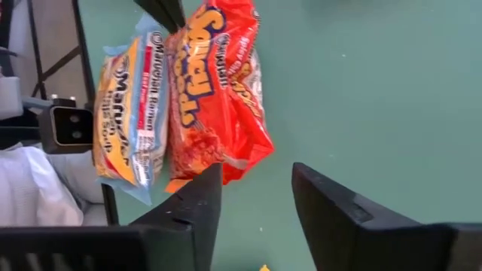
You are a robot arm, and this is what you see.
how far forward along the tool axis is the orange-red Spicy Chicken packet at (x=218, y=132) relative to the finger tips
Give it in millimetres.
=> Approximately 52 mm.
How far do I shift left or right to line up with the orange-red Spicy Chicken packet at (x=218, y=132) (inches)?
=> 1.0 in to the left.
